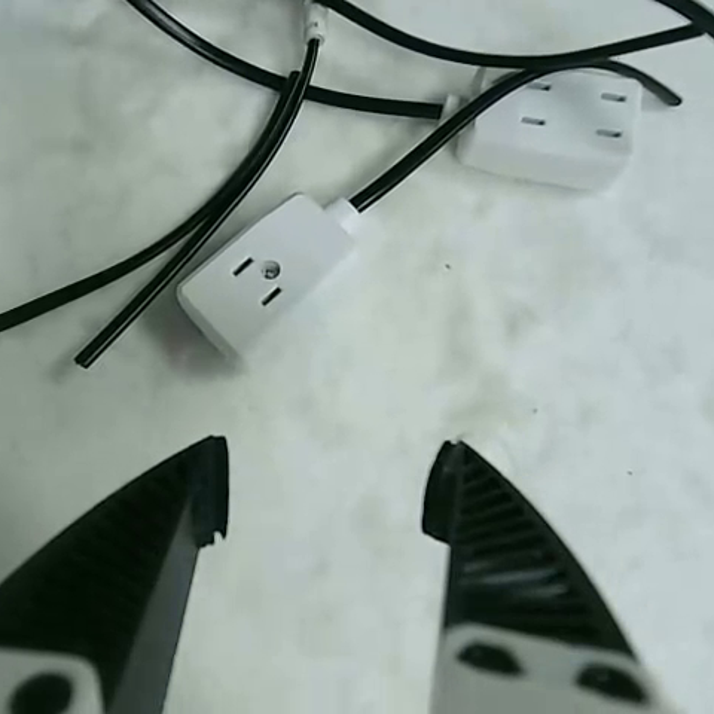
1. Determine the physical width of the wider socket block. Answer in millimetres. Roughly is fine. Tell me briefly.
About 43 mm.
2. depth from camera for the wider socket block
Answer in millimetres. Roughly is fine. Tell me briefly.
Close to 197 mm.
